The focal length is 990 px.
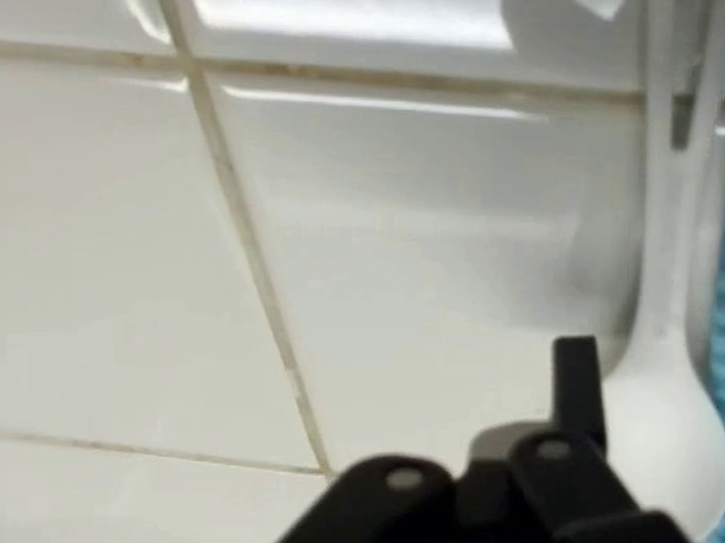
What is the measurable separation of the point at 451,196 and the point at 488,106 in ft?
0.07

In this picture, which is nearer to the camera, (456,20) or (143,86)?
(456,20)

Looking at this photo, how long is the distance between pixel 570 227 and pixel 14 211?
0.326 feet

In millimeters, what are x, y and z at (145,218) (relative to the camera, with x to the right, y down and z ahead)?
(-36, -9, 181)

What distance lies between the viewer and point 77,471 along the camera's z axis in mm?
262

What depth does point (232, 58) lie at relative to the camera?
14.8 cm

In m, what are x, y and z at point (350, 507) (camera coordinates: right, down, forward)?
(-0.001, 0.027, 0.114)

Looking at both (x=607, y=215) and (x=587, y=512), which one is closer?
(x=587, y=512)

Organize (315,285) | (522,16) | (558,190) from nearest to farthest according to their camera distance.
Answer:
1. (522,16)
2. (558,190)
3. (315,285)

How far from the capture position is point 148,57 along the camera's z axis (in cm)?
15.2

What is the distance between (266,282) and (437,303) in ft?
0.10

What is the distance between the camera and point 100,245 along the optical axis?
18.9 cm

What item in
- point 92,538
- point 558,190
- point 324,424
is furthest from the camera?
point 92,538

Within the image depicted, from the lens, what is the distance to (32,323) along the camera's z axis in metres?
0.22

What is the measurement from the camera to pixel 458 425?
0.20 meters

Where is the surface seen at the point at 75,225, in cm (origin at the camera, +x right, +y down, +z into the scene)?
(-4.9, -0.8, 18.7)

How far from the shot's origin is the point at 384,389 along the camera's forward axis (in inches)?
7.87

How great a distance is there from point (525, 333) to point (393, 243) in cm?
3.0

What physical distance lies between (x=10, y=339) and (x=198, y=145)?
0.08 m

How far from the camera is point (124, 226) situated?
184mm

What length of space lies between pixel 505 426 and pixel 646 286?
0.161 feet

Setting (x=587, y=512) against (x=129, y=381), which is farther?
(x=129, y=381)

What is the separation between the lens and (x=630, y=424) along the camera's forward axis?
182mm
